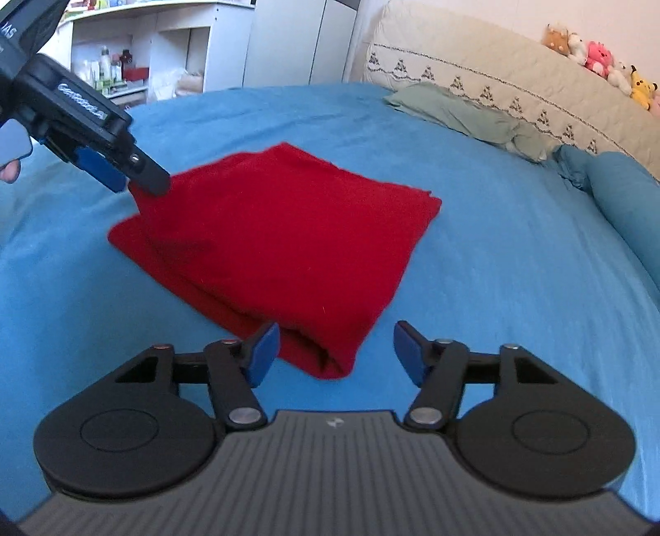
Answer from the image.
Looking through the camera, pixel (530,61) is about 99.5 cm away.
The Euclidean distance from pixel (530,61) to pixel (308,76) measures 110.5 cm.
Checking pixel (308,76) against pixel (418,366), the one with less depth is pixel (418,366).
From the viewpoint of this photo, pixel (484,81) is 114.6 cm away.
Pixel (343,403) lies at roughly 17.0 cm from the camera.
